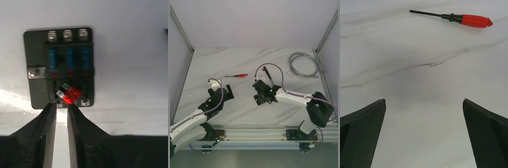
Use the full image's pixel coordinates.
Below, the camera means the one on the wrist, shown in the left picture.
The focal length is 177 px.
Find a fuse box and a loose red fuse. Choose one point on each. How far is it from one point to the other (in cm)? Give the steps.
Fuse box: pixel (59, 66), depth ~ 16.9 cm
Loose red fuse: pixel (71, 93), depth ~ 17.6 cm
Offset in the image plane ~ 3.0 cm
Depth offset = 17.6 - 16.9 = 0.7 cm
Straight-line distance = sqrt(offset in the image plane**2 + depth offset**2) = sqrt(3.0**2 + 0.7**2) = 3.1 cm
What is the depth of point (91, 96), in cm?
17.9
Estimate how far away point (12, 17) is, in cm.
17.6
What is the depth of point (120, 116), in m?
0.206
